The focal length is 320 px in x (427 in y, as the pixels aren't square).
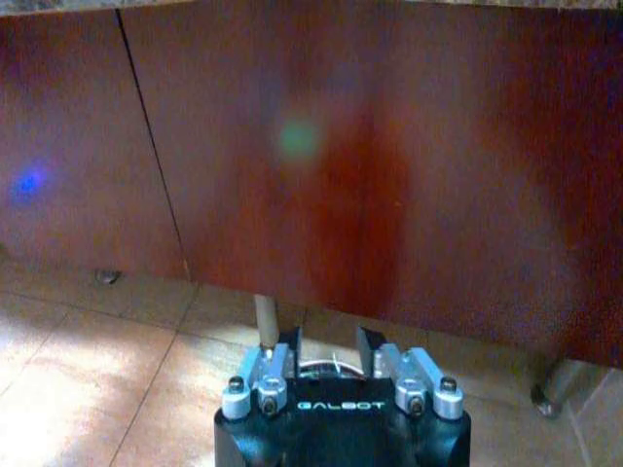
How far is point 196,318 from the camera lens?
807mm

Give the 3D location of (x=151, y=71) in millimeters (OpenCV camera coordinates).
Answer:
(-217, -173, 425)

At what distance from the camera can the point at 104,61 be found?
0.43 metres

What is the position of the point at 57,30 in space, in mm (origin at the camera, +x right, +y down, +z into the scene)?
(-344, -214, 426)

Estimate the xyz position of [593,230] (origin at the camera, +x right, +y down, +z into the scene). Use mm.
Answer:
(362, -11, 402)

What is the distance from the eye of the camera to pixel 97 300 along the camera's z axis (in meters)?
0.85

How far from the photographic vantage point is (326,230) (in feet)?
1.61

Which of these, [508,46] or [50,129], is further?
[50,129]

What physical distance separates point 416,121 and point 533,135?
13.4cm

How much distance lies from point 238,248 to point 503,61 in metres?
0.42

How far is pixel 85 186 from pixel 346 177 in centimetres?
45.8

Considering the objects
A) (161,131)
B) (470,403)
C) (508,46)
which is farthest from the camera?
(470,403)

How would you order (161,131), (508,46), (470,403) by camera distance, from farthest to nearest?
1. (470,403)
2. (161,131)
3. (508,46)

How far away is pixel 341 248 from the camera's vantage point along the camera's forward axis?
0.50 meters

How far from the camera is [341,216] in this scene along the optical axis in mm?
473

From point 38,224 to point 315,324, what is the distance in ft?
2.00

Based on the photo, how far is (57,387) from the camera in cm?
70.8

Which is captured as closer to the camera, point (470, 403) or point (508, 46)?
point (508, 46)

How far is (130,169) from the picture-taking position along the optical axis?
0.51 m

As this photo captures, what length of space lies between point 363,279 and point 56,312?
823 mm

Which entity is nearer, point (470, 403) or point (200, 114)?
point (200, 114)

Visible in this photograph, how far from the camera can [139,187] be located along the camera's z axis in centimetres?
52.7

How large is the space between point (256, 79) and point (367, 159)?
0.534ft
